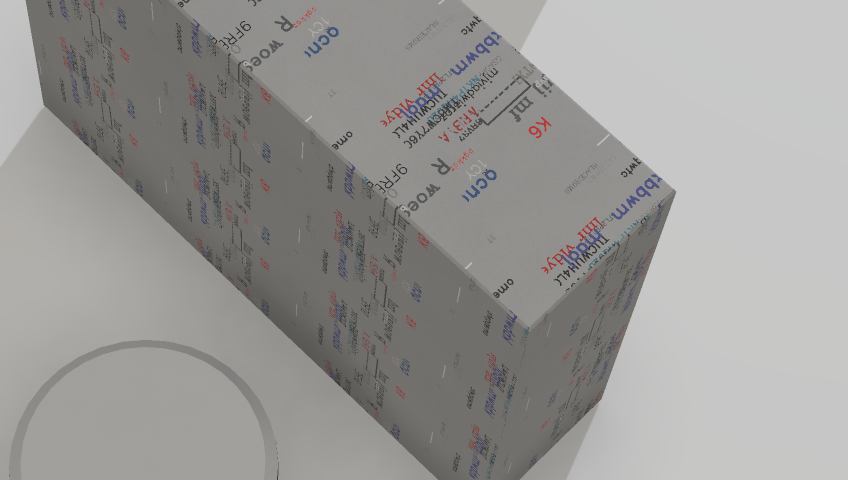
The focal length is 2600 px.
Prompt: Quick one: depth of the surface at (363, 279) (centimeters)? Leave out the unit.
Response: 77.3

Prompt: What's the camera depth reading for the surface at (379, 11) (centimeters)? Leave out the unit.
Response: 73.3

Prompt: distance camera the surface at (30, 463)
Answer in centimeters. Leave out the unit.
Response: 81.8

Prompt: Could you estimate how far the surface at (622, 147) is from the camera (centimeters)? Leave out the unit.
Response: 72.0

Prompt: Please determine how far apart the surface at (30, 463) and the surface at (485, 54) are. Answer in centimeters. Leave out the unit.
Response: 20.7

